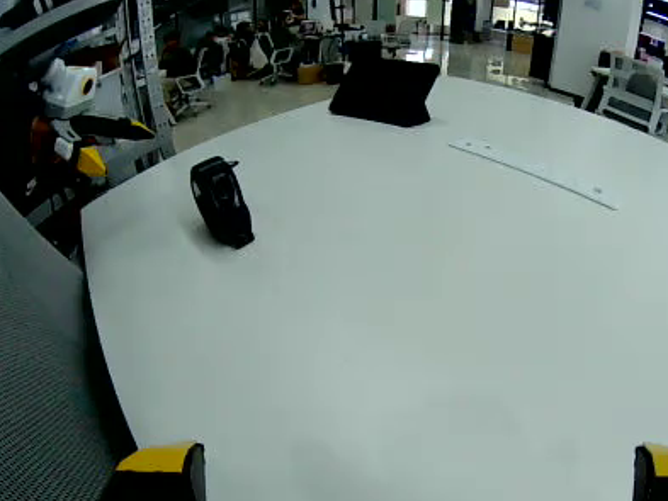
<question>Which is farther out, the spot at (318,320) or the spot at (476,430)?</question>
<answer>spot at (318,320)</answer>
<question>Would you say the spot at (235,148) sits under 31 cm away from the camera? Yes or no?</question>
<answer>No</answer>
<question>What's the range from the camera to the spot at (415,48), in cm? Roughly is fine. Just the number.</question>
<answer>516</answer>
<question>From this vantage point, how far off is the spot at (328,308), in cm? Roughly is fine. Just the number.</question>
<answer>31</answer>
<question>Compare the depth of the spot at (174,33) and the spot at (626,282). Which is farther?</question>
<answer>spot at (174,33)</answer>
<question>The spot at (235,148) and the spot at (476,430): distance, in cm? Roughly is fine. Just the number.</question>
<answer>63</answer>
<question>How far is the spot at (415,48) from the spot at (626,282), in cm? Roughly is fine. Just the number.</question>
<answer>600</answer>
